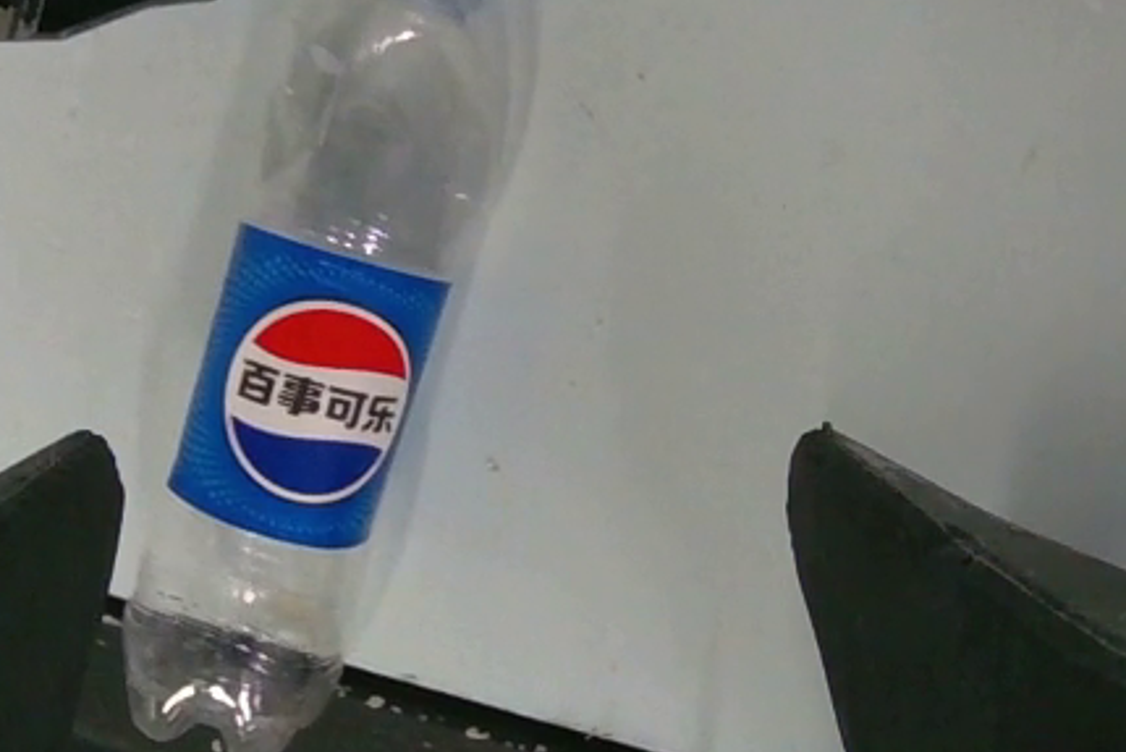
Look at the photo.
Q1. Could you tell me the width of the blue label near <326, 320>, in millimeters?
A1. 55 millimeters wide.

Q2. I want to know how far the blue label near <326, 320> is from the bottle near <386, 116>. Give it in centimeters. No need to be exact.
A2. About 7 centimeters.

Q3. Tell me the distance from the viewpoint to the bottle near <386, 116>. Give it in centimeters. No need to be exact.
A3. It's 32 centimeters away.

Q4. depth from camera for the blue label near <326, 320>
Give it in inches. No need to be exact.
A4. Approximately 11 inches.

